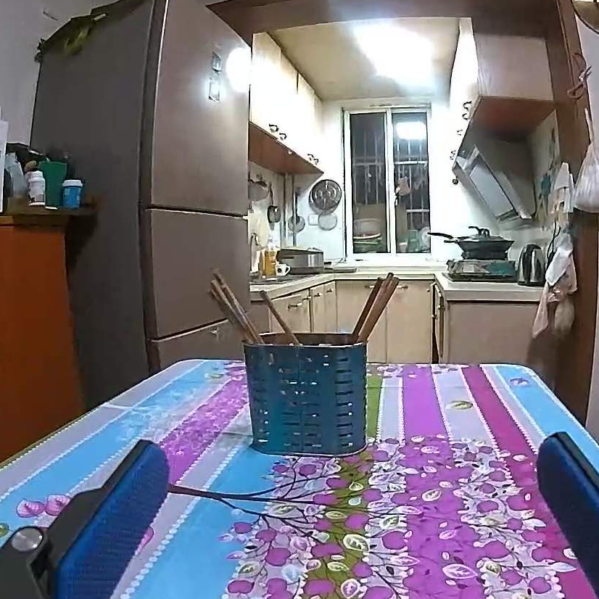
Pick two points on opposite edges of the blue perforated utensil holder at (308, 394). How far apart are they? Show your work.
Real size ≈ 14.2 cm
Edges: (249, 394), (365, 394)
Size in pixels = 365 - 249 = 116 px
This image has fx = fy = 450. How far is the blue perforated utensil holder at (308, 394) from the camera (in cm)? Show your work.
Depth = focal length * real size / size in pixels = 450 * 14.2 / 116 = 55.1 cm
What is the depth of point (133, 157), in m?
1.037
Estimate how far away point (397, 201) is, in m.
3.849
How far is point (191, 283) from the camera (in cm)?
123.0
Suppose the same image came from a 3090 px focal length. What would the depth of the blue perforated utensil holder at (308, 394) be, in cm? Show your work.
Depth = focal length * real size / size in pixels = 3090 * 14.2 / 116 = 378.3 cm
